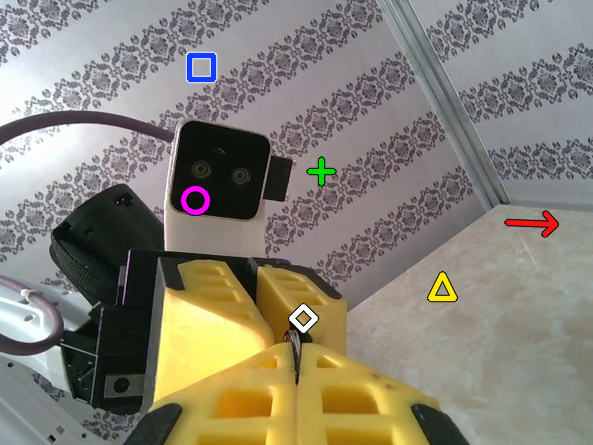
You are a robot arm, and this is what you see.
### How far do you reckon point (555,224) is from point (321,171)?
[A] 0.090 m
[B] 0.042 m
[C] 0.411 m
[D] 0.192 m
[C] 0.411 m

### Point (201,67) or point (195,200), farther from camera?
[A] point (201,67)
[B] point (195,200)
[A] point (201,67)

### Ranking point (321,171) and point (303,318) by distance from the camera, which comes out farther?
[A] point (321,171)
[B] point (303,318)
[A] point (321,171)

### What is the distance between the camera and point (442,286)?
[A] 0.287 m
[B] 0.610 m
[B] 0.610 m

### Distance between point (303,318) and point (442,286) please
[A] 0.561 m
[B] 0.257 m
[A] 0.561 m

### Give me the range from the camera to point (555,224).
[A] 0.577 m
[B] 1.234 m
[A] 0.577 m

